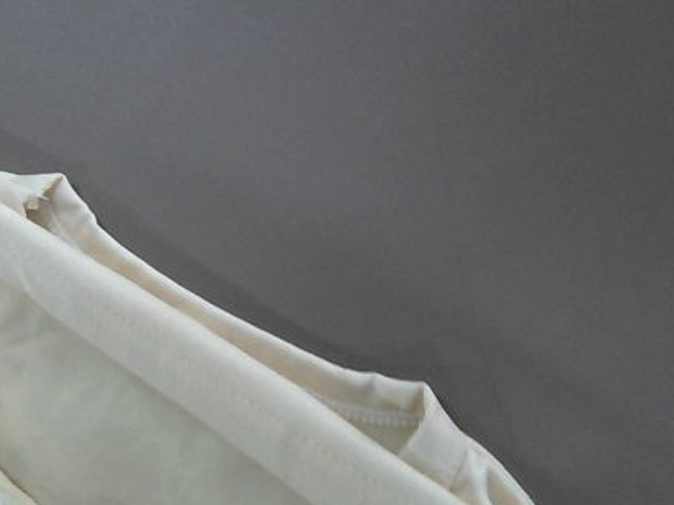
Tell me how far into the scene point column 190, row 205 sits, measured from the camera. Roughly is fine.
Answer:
27 centimeters
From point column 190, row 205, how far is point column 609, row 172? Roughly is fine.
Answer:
14 centimeters
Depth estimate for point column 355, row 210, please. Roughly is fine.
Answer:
26 centimeters
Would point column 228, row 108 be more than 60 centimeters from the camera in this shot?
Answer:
No
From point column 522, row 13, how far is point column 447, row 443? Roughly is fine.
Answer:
14 centimeters
